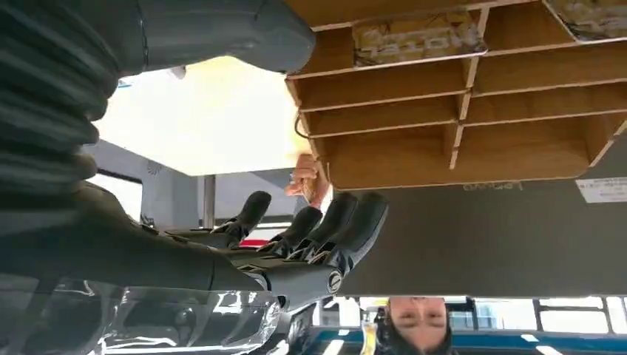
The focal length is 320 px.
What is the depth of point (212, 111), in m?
0.437
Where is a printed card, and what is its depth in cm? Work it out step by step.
Location: (418, 38)
Opposite edges: (354, 46), (478, 32)
Apparent size = √((478 - 354)² + (46 - 32)²) = 125 px
Real size ≈ 5.4 cm
Distance = focal length × real size / apparent size = 320 × 5.4 / 125 = 13.8 cm
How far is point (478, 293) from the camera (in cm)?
29.6
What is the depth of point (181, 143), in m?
0.558
